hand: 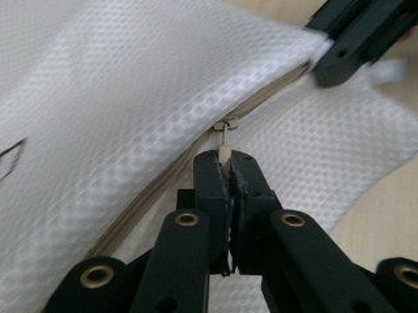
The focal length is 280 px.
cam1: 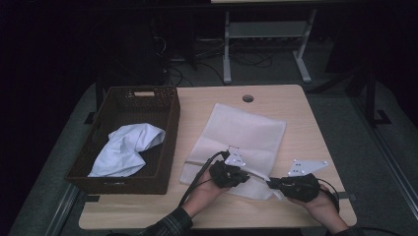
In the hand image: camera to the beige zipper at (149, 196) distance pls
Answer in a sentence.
From the lens, the beige zipper at (149, 196) is about 9.6 cm away.
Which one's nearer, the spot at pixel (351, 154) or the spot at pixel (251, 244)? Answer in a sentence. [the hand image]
Comparing the spot at pixel (351, 154) and the spot at pixel (251, 244), the smaller distance from the camera belongs to the spot at pixel (251, 244).
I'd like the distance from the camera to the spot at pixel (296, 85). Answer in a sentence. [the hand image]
The spot at pixel (296, 85) is at a depth of 13.0 cm.
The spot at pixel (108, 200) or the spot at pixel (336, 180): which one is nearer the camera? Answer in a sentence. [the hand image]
Between the spot at pixel (108, 200) and the spot at pixel (336, 180), the lens is nearest to the spot at pixel (108, 200).
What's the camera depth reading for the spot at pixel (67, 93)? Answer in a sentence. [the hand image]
From where the picture was taken, the spot at pixel (67, 93) is about 16.2 cm away.
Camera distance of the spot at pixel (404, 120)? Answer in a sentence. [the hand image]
The distance between the lens and the spot at pixel (404, 120) is 12.3 cm.
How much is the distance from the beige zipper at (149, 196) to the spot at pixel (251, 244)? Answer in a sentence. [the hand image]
The vector from the beige zipper at (149, 196) to the spot at pixel (251, 244) has a length of 3.8 cm.
